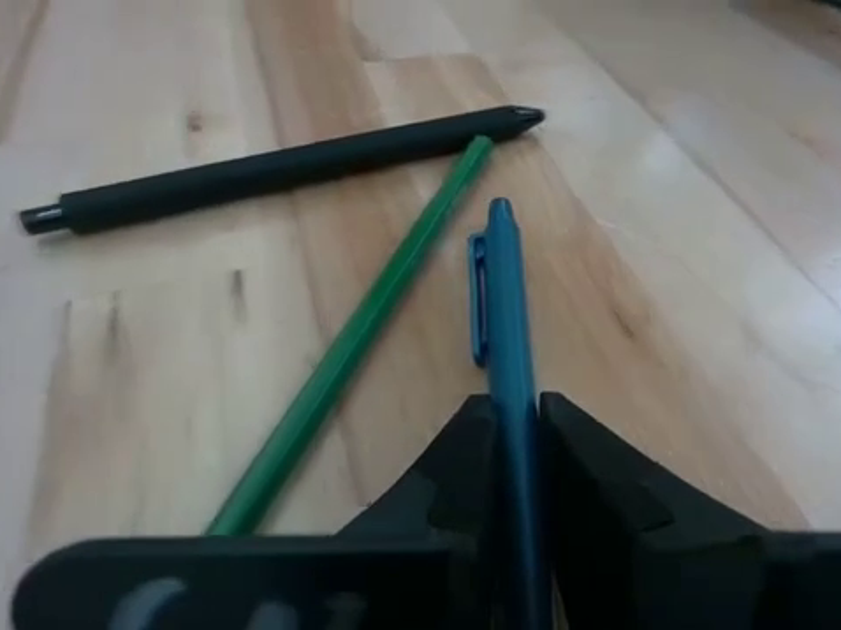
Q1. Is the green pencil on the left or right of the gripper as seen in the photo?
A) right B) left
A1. B) left

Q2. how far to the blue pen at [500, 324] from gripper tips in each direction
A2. Left by 0.3 centimeters, up by 1.7 centimeters, forward by 0.8 centimeters.

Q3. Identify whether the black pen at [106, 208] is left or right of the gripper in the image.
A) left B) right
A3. A) left

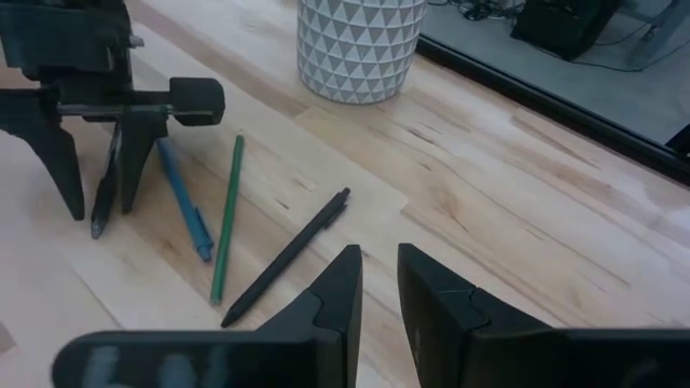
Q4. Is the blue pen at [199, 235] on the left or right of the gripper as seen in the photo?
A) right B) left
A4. B) left

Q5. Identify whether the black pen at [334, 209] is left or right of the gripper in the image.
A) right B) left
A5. B) left

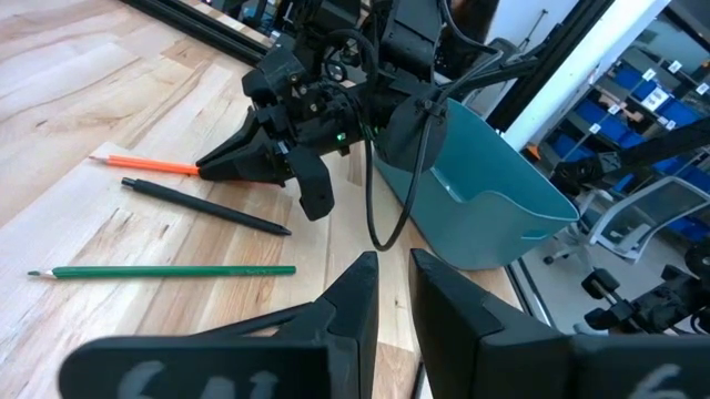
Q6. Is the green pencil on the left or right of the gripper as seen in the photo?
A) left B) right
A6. A) left

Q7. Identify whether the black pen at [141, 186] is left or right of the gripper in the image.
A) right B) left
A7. B) left

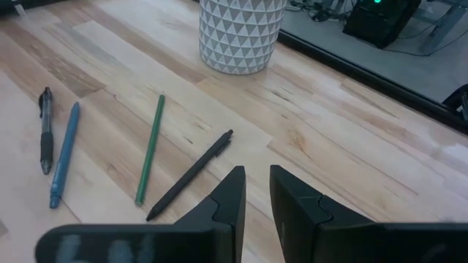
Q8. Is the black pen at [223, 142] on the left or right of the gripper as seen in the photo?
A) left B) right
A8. A) left

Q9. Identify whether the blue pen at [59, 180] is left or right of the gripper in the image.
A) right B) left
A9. B) left

